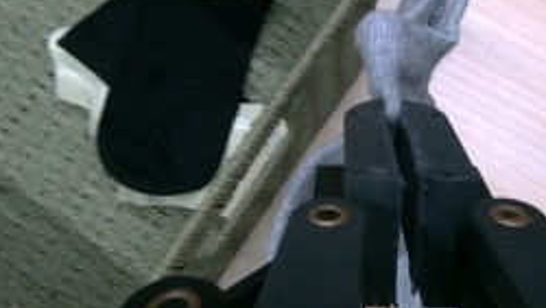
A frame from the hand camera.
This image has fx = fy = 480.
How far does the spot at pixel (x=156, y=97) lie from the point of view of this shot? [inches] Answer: 12.4 in
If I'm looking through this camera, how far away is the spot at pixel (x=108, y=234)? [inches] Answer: 13.4 in
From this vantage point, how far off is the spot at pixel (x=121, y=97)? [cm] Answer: 30.7 cm
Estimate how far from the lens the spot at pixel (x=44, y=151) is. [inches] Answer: 14.1 in
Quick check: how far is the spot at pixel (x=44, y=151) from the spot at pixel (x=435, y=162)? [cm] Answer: 33.3 cm
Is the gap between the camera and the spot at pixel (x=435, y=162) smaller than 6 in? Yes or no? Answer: Yes
